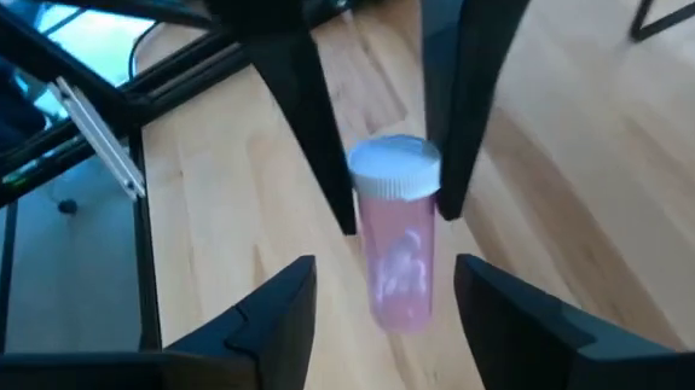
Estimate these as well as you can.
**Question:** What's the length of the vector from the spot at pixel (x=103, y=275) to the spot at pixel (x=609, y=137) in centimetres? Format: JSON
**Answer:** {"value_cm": 175.7}

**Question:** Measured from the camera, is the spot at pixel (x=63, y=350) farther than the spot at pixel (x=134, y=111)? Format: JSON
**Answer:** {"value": true}

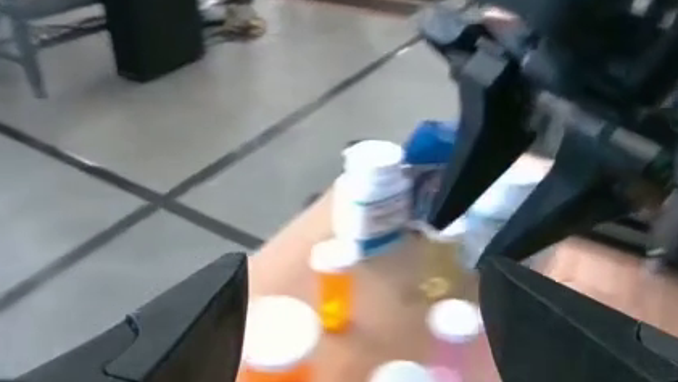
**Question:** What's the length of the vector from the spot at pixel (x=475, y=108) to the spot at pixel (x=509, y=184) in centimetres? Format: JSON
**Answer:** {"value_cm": 12.4}

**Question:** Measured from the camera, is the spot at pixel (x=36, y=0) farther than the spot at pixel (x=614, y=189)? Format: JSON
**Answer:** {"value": true}

